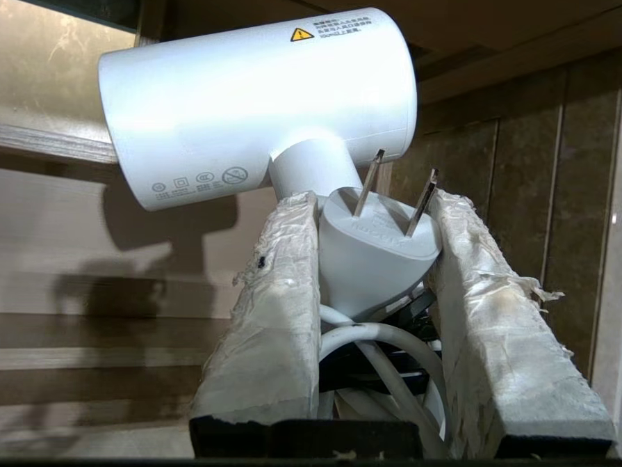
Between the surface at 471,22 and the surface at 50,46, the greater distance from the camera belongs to the surface at 50,46.
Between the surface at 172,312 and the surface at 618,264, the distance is 19.1 inches.
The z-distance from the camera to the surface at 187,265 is 21.9 inches.
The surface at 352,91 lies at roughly 7.1 inches from the camera.
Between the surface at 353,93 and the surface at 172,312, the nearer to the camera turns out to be the surface at 353,93.
